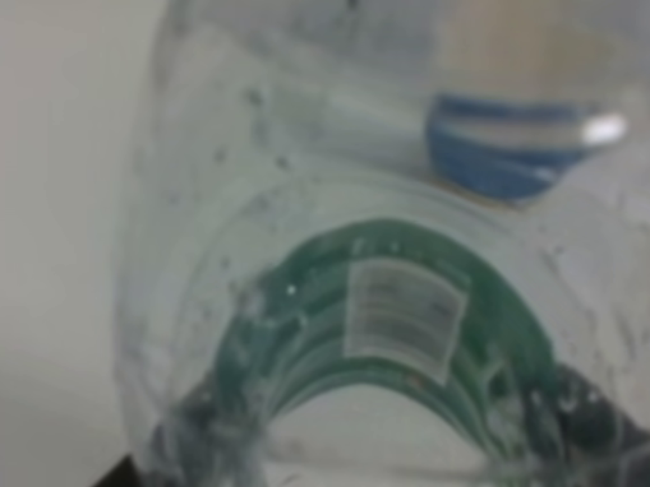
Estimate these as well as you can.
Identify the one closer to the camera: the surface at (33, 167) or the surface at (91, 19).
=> surface at (33, 167)
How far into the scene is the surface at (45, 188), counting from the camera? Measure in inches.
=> 11.5
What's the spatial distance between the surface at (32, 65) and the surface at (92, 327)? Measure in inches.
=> 5.6
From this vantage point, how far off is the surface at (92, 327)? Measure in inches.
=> 10.0
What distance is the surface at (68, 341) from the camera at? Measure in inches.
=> 9.8
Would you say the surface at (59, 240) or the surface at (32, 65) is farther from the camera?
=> surface at (32, 65)
